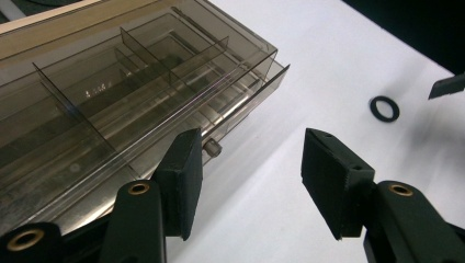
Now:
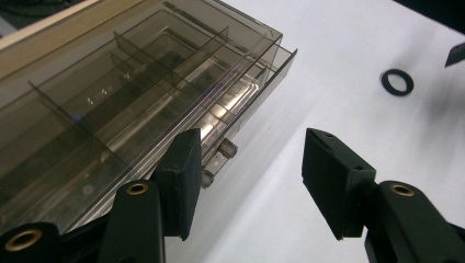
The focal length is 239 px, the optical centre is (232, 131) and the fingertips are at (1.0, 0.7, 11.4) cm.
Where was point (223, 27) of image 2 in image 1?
[223, 37]
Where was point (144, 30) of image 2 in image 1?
[149, 30]
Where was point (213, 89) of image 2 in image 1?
[205, 90]
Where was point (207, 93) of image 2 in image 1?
[199, 94]
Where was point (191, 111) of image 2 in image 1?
[181, 108]
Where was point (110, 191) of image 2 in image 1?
[96, 170]
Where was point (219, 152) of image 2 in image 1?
[204, 150]
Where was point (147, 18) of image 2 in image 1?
[154, 19]
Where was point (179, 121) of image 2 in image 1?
[169, 116]
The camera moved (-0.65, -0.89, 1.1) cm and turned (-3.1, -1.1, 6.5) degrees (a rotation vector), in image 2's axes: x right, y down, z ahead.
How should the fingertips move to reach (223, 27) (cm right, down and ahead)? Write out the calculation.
In image 1: (223, 37)
Lens distortion: small
With the camera's turn undone = (223, 37) rotated by (3.1, 1.1, -6.5) degrees = (216, 23)
Disparity in x = 216 - 223 = -7 px, too small to triangulate
Depth ~ 21.5 cm
Right of the camera = (x - centre x) * depth / focal length = (223 - 232) * 21.5 / 239 = -0.8 cm
Down from the camera = (y - centre y) * depth / focal length = (27 - 131) * 21.5 / 239 = -9.4 cm
From the fingertips = (right, down, depth) - fingertips = (-0.8, -9.4, 21.5) - (1.0, 0.7, 11.4) = (-1.8, -10.1, 10.1) cm
Is that point where the fingertips would close? no
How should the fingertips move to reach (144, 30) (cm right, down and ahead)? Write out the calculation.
In image 1: (149, 30)
Lens distortion: small
With the camera's turn undone = (149, 30) rotated by (3.1, 1.1, -6.5) degrees = (140, 25)
Disparity in y = 25 - 30 = -5 px, too small to triangulate
Depth ~ 23.9 cm
Right of the camera ~ -8.9 cm
Down from the camera ~ -10.3 cm
From the fingertips = (right, down, depth) - fingertips = (-8.9, -10.3, 23.9) - (1.0, 0.7, 11.4) = (-9.9, -11.0, 12.5) cm
Is that point where the fingertips would close? no
